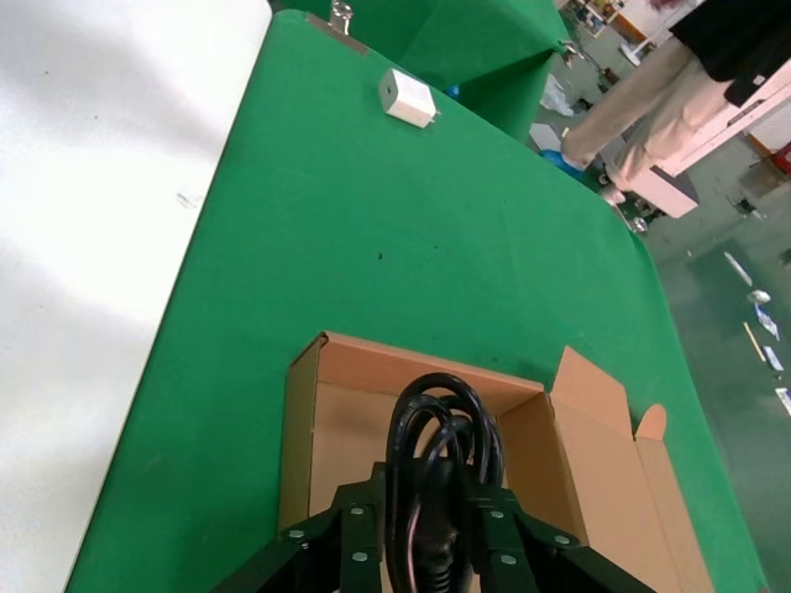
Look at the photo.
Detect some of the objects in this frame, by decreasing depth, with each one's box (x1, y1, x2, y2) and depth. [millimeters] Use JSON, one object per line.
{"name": "silver metal clip", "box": [561, 41, 585, 68], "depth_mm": 1069}
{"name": "white power adapter", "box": [378, 68, 438, 128], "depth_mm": 505}
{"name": "open cardboard box", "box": [279, 332, 713, 593], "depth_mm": 327}

